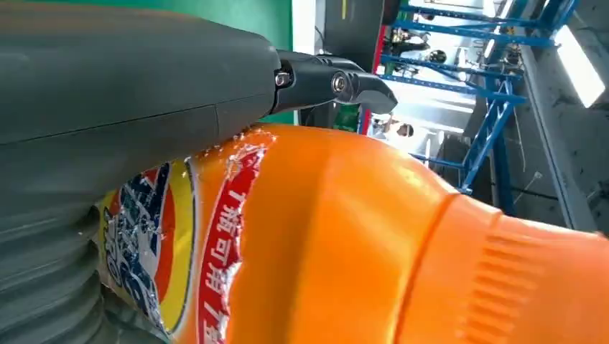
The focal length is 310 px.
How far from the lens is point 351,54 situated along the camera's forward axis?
107.3 centimetres

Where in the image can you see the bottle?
(360,237)
